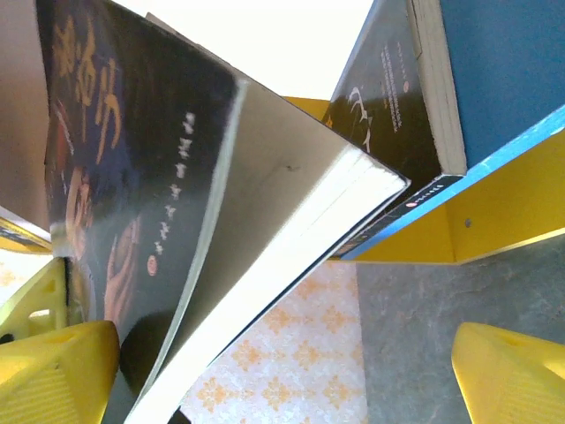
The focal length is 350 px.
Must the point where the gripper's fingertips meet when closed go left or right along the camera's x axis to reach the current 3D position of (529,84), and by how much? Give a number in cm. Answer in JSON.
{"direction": "right", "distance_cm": 9.4}

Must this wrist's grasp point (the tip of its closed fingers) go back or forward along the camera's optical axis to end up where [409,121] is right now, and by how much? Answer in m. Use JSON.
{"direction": "forward", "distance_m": 0.099}

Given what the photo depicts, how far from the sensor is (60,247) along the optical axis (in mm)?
165

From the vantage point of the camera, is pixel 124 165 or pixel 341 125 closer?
pixel 124 165

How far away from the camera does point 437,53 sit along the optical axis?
0.184 m

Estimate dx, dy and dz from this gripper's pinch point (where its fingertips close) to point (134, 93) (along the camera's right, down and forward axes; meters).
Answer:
(-0.042, -0.067, 0.001)

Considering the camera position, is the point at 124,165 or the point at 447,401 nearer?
the point at 124,165

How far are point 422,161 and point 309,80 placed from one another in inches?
21.00

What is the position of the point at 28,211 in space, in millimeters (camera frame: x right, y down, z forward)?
(-176, 2, 233)

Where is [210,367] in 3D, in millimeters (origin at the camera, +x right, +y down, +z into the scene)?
(-148, 311, 672)

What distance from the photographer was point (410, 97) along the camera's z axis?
0.191 meters

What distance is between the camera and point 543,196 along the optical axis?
0.272 meters

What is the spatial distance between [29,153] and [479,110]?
0.906 ft

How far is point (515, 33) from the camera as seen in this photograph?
0.141 metres

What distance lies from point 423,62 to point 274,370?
0.652 meters

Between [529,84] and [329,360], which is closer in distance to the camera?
[529,84]

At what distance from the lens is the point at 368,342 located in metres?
0.629

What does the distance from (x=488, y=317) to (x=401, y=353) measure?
0.202 metres

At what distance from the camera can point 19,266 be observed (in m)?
0.686

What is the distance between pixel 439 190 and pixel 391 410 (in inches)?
18.89

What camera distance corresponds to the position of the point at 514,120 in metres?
0.139

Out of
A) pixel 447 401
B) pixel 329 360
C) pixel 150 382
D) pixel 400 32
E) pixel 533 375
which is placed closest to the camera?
pixel 533 375

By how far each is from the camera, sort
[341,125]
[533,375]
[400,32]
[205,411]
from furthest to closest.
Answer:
[205,411] > [341,125] > [400,32] > [533,375]

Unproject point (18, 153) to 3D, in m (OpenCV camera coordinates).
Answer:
(-0.174, -0.036, 0.222)

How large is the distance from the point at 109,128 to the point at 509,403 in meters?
0.129

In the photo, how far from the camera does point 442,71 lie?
180mm

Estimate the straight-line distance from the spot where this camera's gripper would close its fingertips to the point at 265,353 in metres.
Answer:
0.657
